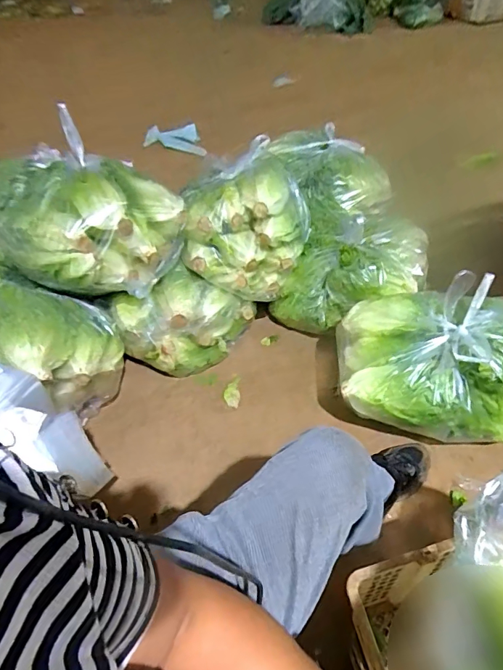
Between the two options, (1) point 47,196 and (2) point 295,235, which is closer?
(1) point 47,196

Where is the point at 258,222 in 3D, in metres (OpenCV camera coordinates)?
(0.023, -0.249, 1.022)

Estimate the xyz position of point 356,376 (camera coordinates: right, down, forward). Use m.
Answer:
(0.217, 0.088, 0.846)

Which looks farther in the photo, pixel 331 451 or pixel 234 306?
pixel 234 306

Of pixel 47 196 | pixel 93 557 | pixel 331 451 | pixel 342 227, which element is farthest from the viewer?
pixel 342 227

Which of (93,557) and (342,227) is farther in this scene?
(342,227)

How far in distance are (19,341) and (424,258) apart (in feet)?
2.97

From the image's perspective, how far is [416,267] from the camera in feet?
3.29

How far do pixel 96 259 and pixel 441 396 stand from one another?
722 millimetres

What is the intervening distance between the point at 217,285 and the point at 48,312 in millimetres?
361

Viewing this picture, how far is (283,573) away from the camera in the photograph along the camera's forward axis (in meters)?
0.40

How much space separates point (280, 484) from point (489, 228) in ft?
4.40

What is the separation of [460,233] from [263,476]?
131.7 cm

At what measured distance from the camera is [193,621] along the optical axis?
0.29m

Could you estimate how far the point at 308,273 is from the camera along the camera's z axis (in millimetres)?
1102

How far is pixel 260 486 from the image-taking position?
433 mm

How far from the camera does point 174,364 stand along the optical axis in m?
1.02

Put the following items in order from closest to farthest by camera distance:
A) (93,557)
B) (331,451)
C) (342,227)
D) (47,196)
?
(93,557)
(331,451)
(47,196)
(342,227)

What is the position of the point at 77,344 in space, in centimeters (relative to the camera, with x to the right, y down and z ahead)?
(-34.5, 2.6, 92.0)

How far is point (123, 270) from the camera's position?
39.18 inches

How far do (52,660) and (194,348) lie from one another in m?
0.88

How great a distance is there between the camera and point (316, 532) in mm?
403

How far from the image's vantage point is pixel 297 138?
145.8cm
